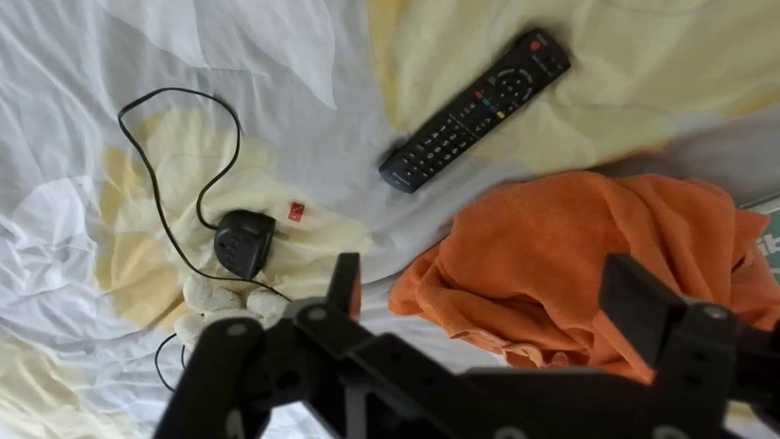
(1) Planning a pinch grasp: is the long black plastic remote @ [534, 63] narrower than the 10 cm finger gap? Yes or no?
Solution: Yes.
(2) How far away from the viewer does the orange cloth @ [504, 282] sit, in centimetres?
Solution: It's roughly 44.1 cm from the lens.
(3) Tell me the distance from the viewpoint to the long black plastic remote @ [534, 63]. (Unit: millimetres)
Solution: Looks like 391 mm.
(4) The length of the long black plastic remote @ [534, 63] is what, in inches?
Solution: It's about 8.2 in long.
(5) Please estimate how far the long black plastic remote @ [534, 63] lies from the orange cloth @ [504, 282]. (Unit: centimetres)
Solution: roughly 20.5 cm
